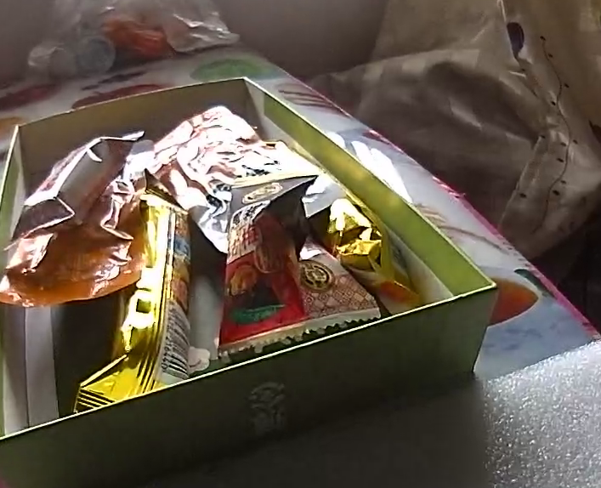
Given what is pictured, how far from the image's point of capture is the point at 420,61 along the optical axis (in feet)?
2.066

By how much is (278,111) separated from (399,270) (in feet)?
0.475

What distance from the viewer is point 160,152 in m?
0.260

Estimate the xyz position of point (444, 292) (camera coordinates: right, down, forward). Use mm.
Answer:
(48, 15, 170)

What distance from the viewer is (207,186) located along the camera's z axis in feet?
0.729

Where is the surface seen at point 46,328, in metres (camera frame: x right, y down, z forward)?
(-0.096, 0.028, 0.180)

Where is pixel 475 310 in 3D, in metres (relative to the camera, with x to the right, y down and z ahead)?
(0.051, 0.018, 0.145)

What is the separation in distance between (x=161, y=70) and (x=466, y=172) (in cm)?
35.7

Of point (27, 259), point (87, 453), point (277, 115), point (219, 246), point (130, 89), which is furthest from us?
point (130, 89)

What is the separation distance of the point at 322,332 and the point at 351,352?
2.5cm

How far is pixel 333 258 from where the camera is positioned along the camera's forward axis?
18.3 cm

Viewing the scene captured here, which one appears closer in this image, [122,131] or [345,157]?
[345,157]

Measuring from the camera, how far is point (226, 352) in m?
0.165

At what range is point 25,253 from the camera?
0.170 m

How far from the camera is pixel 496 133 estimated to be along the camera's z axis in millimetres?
595

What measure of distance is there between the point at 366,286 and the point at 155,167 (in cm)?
12.8

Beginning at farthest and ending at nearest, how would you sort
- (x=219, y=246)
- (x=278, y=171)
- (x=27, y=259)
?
(x=278, y=171) → (x=219, y=246) → (x=27, y=259)

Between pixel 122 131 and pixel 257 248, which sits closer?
pixel 257 248

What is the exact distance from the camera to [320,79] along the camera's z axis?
0.733 metres

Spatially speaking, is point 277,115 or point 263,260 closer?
point 263,260

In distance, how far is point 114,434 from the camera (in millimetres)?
113

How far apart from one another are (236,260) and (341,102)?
0.574 m

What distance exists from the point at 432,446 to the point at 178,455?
6.9 cm
